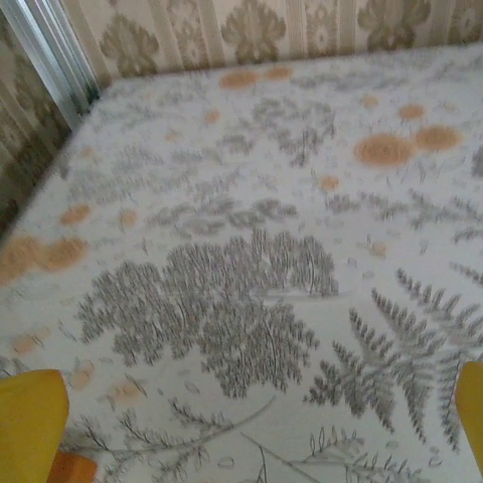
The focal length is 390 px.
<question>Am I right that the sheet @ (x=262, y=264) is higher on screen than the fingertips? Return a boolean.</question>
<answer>True</answer>
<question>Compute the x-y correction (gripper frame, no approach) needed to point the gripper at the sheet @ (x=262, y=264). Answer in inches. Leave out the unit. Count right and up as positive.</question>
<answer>(0.1, -1.8)</answer>
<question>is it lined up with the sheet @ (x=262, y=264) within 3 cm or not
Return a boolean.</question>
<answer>False</answer>
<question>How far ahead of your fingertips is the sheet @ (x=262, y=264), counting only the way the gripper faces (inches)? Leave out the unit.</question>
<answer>5.6</answer>
